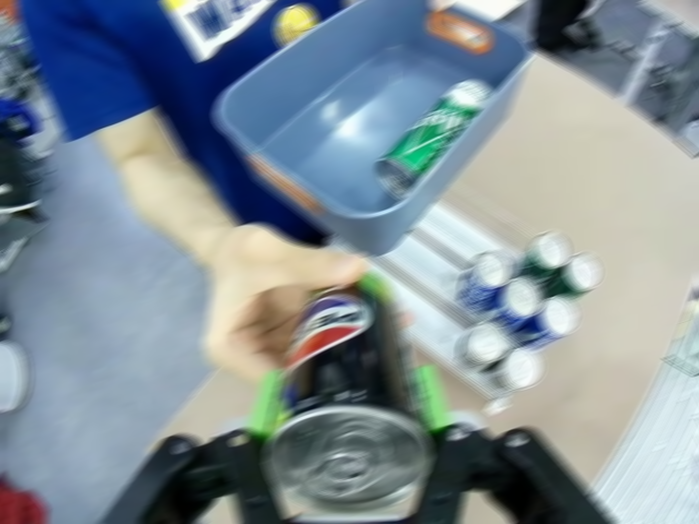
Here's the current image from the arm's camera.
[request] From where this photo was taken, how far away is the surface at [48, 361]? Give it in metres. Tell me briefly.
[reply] Somewhere near 1.60 metres.
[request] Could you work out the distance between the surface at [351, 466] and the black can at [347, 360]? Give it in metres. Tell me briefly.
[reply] Just about 0.03 metres.
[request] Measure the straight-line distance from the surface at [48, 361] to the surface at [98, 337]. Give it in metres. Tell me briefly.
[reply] Roughly 0.40 metres.
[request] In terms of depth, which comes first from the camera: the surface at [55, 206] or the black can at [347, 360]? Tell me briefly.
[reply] The black can at [347, 360], it seems.
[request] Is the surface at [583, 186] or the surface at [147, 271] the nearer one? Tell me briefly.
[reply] The surface at [583, 186] is closer.
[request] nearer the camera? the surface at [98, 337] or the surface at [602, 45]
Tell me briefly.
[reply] Pretty sure it's the surface at [98, 337].
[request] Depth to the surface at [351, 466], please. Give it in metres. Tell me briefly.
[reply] Looks like 0.11 metres.
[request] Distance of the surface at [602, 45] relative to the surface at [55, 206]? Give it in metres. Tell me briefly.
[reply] The distance is about 3.73 metres.
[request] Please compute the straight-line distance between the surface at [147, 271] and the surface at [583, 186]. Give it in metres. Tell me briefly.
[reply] They're about 1.79 metres apart.
